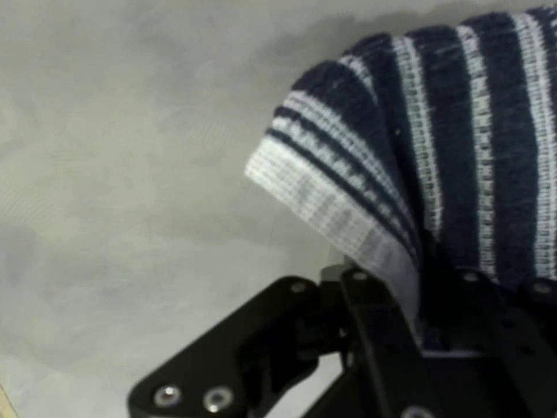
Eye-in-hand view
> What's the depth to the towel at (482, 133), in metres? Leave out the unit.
0.130
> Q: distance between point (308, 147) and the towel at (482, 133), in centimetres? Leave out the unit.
5.6
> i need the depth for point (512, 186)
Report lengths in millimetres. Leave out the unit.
133
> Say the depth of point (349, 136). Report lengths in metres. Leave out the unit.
0.121
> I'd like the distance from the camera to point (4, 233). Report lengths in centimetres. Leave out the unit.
18.6
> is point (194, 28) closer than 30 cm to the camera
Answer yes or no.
yes
